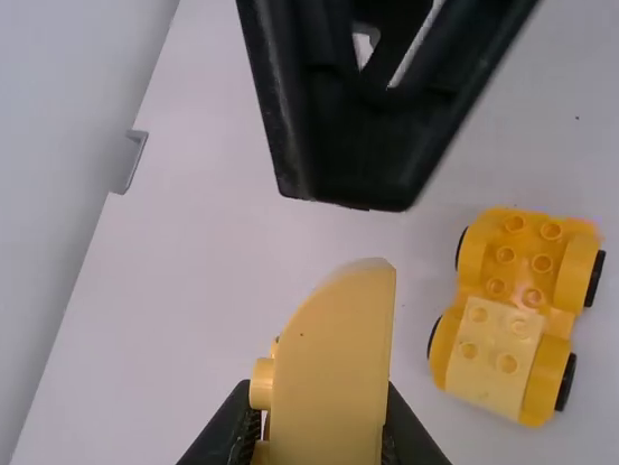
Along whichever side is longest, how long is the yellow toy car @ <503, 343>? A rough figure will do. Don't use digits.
Ninety-three millimetres.
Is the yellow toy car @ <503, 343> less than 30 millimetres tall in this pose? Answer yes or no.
No.
